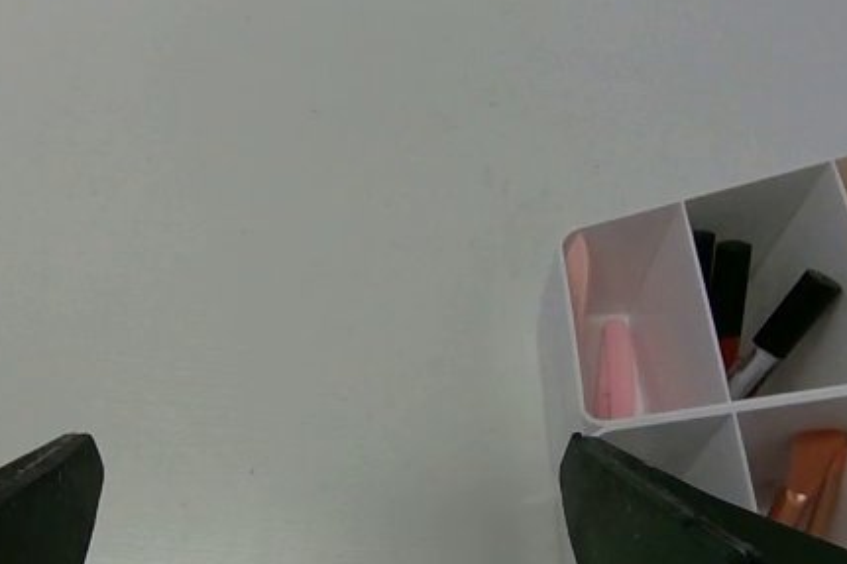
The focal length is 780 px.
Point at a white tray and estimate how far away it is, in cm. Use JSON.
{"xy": [655, 311], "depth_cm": 35.2}
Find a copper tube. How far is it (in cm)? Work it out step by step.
Location: (808, 474)
Endpoints: (789, 471), (840, 486)
Size in pixels = √((840 - 789)² + (486 - 471)²) = 53 px
Physical size ≈ 1.9 cm
Distance from the camera = focal length × physical size / size in pixels = 780 × 1.9 / 53 = 28.0 cm
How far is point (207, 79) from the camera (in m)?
0.496
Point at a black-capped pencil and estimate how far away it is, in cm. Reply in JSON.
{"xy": [789, 331], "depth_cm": 29.5}
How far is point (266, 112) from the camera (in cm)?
47.9
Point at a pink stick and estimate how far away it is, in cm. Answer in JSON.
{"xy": [608, 362], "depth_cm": 37.6}
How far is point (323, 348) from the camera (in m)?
0.400
